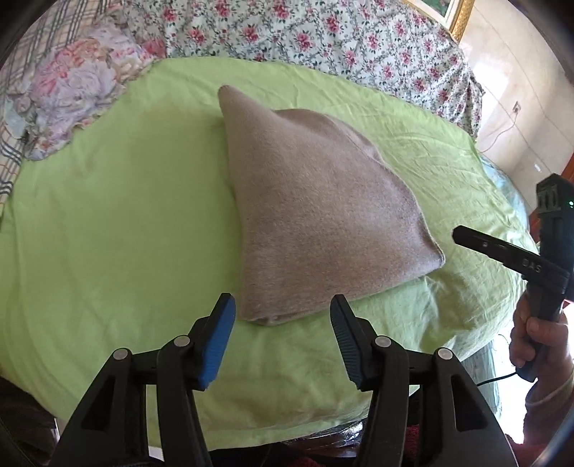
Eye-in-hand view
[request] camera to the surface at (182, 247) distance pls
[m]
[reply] Approximately 0.189 m
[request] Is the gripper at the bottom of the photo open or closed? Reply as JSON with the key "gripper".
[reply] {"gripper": "open"}
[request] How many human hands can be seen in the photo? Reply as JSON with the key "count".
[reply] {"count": 1}
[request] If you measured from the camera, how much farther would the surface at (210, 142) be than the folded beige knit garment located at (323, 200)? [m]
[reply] Approximately 0.104 m
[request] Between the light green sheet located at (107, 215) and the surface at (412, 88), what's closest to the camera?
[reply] The light green sheet located at (107, 215)
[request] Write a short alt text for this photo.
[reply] Robot gripper above cloth on a bed
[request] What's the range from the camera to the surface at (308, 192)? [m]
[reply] Approximately 0.184 m
